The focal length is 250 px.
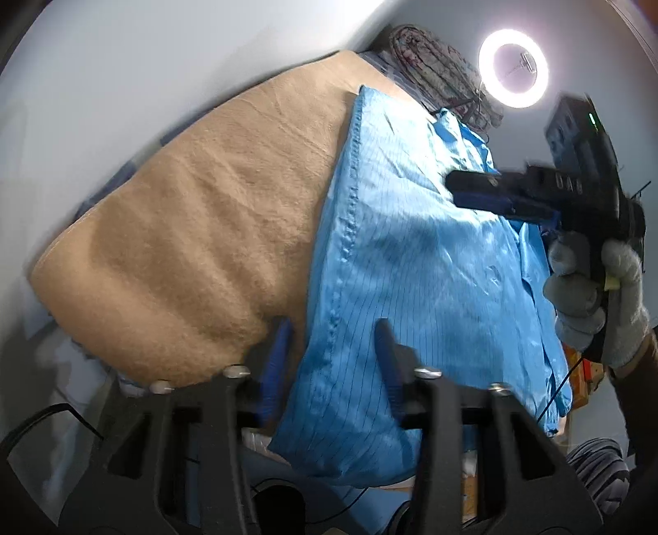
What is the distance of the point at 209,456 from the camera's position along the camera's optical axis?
0.140 ft

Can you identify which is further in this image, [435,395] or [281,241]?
[281,241]

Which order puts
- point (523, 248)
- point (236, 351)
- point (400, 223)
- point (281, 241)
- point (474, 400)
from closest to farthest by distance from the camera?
point (474, 400), point (236, 351), point (281, 241), point (400, 223), point (523, 248)

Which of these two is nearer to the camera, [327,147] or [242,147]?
[242,147]

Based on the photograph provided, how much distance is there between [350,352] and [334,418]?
0.118ft

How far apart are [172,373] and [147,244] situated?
0.063 m

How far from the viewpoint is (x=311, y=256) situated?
0.156 metres

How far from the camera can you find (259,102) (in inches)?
7.94

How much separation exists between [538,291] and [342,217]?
475mm

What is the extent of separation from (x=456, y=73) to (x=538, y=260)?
3.362 feet

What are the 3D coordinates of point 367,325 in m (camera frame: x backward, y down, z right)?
(-0.141, 0.035, 0.023)

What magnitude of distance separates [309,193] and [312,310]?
0.091m

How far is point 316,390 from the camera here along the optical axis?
0.111 m

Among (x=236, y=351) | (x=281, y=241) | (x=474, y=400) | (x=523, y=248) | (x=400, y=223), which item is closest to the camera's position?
(x=474, y=400)

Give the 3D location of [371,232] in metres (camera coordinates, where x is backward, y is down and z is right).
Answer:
(-0.178, -0.021, 0.031)

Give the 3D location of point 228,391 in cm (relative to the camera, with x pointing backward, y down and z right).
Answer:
(-6.7, 3.9, -3.0)

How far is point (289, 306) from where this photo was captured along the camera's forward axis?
134 millimetres

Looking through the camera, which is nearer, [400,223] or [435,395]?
[435,395]

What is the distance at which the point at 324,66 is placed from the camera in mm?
337

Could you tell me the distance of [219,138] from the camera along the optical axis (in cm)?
15.9

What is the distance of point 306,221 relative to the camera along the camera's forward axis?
0.169 meters

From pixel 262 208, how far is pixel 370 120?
215 millimetres

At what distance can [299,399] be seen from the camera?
0.107m
